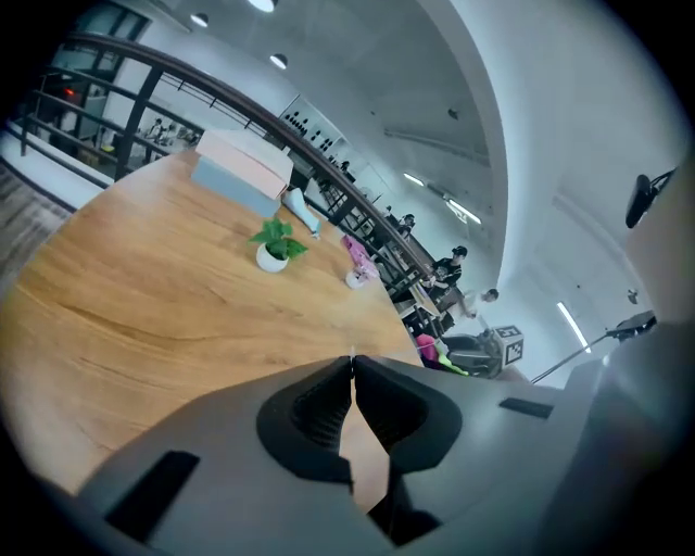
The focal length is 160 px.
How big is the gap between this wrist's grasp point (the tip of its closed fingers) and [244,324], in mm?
190

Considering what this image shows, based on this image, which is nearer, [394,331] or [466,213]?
[394,331]

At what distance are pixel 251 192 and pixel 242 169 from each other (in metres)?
0.06

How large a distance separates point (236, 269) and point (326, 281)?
24.8 centimetres

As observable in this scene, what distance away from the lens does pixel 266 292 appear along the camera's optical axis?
27.8cm

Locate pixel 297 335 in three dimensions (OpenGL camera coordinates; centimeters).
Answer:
(-9.1, -10.4, -27.2)

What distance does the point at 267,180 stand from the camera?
0.35 meters

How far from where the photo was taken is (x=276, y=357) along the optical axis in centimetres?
21.6

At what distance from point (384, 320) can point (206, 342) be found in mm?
543

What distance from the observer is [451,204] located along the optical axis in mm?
4080

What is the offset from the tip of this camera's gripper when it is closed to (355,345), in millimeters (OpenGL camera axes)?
(8, -114, -265)

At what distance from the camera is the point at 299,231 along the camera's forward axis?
20.67 inches

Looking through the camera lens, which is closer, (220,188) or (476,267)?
(220,188)

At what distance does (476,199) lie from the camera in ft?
11.31

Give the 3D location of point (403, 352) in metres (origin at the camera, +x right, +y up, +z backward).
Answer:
(0.195, -0.273, -0.540)

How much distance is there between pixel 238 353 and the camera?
178 mm

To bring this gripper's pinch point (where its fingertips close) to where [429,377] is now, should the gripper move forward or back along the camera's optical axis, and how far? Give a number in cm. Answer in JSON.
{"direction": "back", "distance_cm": 3.9}

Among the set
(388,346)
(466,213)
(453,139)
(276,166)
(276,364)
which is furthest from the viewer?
(466,213)

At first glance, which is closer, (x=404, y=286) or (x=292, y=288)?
(x=292, y=288)

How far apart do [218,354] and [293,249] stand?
0.21m

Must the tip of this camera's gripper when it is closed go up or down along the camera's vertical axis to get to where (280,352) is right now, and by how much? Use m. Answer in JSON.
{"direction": "down", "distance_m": 0.064}

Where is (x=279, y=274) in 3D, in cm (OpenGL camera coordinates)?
(-14.8, 0.5, -33.5)

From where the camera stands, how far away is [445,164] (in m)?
3.50

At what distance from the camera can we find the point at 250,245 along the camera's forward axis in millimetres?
314

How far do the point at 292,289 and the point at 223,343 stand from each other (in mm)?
181

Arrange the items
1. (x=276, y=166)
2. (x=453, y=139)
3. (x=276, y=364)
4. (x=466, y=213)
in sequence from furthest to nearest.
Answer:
(x=466, y=213) → (x=453, y=139) → (x=276, y=166) → (x=276, y=364)

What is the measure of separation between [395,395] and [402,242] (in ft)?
4.41
